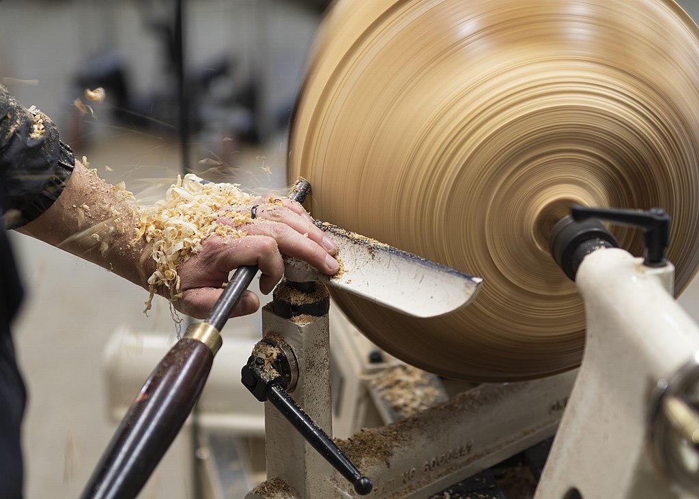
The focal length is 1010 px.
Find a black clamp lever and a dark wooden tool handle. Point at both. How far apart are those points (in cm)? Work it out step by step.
Black clamp lever: at (273, 389), depth ≈ 88.7 cm
Dark wooden tool handle: at (151, 422), depth ≈ 72.9 cm
Gap in the image plane ≈ 7.6 cm
Depth gap = 88.7 - 72.9 = 15.8 cm
Total distance = √(gap in the image plane² + depth gap²) = √(7.6² + 15.8²) = 17.5 cm
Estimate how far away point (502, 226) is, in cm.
91.9
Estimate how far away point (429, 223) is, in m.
0.92
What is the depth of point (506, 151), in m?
0.90
